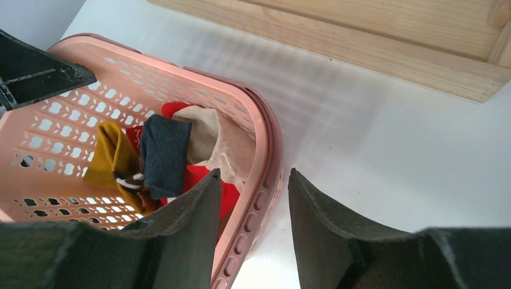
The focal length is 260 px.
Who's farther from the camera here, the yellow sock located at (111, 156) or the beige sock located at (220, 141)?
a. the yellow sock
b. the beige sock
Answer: a
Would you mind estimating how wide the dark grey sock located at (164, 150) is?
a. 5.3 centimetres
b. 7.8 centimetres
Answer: a
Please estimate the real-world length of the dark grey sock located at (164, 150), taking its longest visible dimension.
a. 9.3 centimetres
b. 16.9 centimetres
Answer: a
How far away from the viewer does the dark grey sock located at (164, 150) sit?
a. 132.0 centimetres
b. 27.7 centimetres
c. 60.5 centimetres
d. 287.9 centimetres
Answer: b
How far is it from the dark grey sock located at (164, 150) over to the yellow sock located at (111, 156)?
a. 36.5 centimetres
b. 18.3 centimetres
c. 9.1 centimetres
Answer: c
